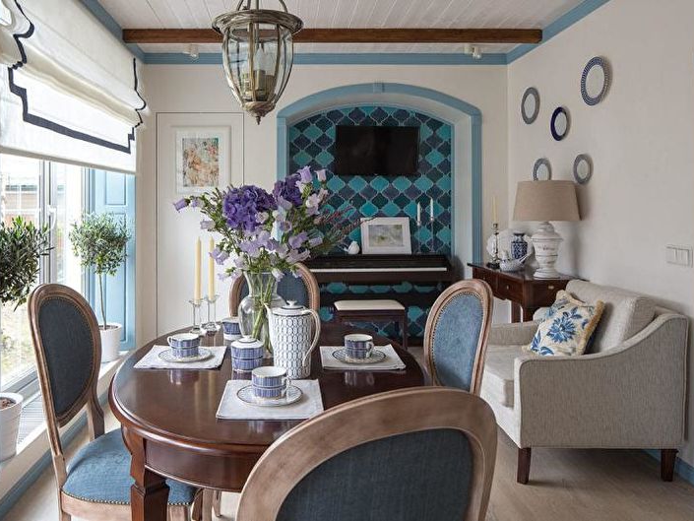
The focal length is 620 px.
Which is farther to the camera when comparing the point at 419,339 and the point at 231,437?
the point at 419,339

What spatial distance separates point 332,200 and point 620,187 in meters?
2.79

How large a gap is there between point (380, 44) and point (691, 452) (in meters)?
3.52

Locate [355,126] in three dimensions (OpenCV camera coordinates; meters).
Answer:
(0.08, -1.24, 5.75)

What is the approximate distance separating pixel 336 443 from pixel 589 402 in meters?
2.47

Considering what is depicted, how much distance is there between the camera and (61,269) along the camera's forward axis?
4249mm

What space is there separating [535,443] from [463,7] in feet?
9.23

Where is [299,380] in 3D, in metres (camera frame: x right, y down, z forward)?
(-0.14, 0.35, 1.80)

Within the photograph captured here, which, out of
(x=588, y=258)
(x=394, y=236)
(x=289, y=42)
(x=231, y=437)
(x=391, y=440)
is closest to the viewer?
(x=391, y=440)

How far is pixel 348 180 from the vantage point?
584 cm

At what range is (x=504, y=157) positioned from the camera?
5.33 metres

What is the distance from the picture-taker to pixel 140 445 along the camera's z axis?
1491mm

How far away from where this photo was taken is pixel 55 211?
3.99 m

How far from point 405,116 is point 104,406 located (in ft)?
11.9

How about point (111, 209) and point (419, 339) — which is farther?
point (419, 339)

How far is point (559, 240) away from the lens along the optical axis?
4065 millimetres

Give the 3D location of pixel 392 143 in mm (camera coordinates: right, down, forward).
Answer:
(421, -1090, 5783)

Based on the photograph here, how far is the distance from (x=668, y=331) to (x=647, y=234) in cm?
61

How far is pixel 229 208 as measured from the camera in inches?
69.4

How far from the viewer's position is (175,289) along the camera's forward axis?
205 inches

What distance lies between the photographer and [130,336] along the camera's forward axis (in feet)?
16.2

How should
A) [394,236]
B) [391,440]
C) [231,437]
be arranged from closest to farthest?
[391,440] < [231,437] < [394,236]

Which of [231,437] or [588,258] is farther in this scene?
[588,258]
